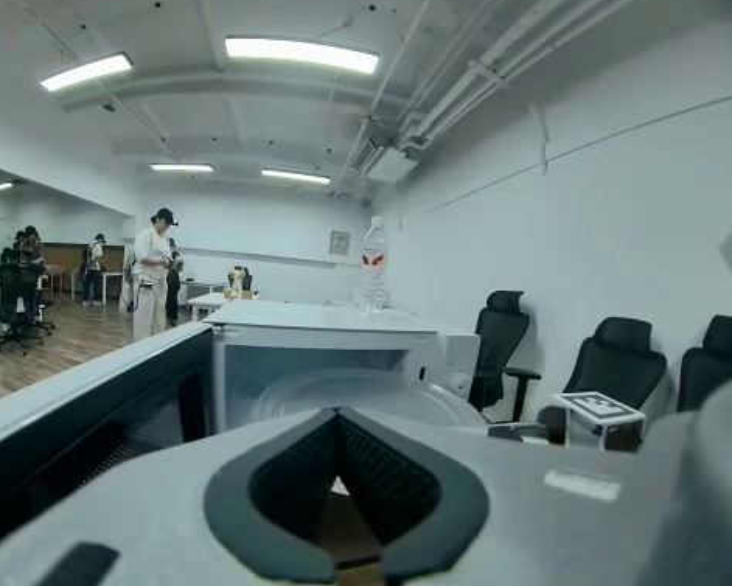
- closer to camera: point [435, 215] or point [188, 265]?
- Point [435, 215].
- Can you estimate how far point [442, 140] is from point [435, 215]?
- 108 cm.
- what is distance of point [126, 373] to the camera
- 10 cm.
